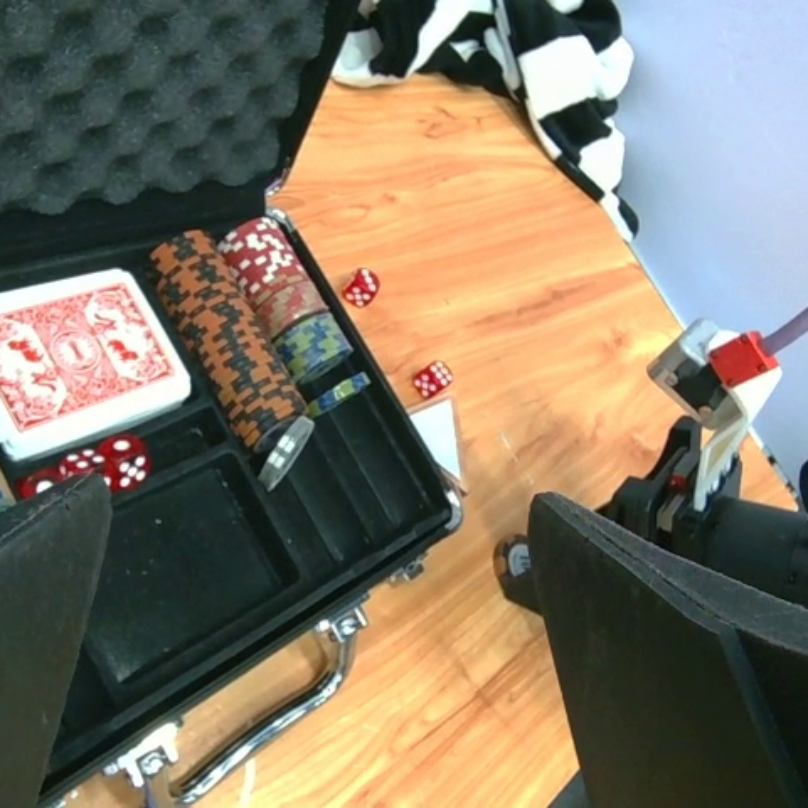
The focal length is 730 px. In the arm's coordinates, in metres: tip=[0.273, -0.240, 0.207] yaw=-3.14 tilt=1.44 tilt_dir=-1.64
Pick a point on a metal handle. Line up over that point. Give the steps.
Metal handle: pixel (145, 761)
Where the gripper would land: (110, 663)
Gap right in the image ≈ 0.017 m
Gap up in the image ≈ -0.034 m
Image right, in the arm's axes = (cos(yaw), sin(yaw)) = (cos(-3.14), sin(-3.14)) = (-1.000, -0.002)
Image up, in the arm's axes = (-sin(yaw), cos(yaw)) = (0.002, -1.000)
Move = gap right * image right + gap up * image up = 0.017 * (-1.000, -0.002) + (-0.034) * (0.002, -1.000) = (-0.017, 0.034) m
Goal = tip + move = (0.273, -0.240) + (-0.017, 0.034) = (0.256, -0.206) m
Length of the move = sqrt((-0.017)^2 + 0.034^2) = 0.038 m
Lined up to begin with (within 0.02 m)? 0.038 >= 0.02, so no
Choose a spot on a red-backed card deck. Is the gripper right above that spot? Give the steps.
Red-backed card deck: pixel (66, 357)
Where the gripper would land: (110, 663)
Gap right in the image ≈ -0.044 m
Gap up in the image ≈ 0.122 m
Image right, in the arm's axes = (cos(yaw), sin(yaw)) = (cos(-3.14), sin(-3.14)) = (-1.000, -0.002)
Image up, in the arm's axes = (-sin(yaw), cos(yaw)) = (0.002, -1.000)
Move = gap right * image right + gap up * image up = -0.044 * (-1.000, -0.002) + 0.122 * (0.002, -1.000) = (0.044, -0.122) m
Goal = tip + move = (0.273, -0.240) + (0.044, -0.122) = (0.317, -0.362) m
Length of the move = sqrt(0.044^2 + (-0.122)^2) = 0.130 m
Lined up (within 0.02 m)? 0.130 >= 0.02, so no
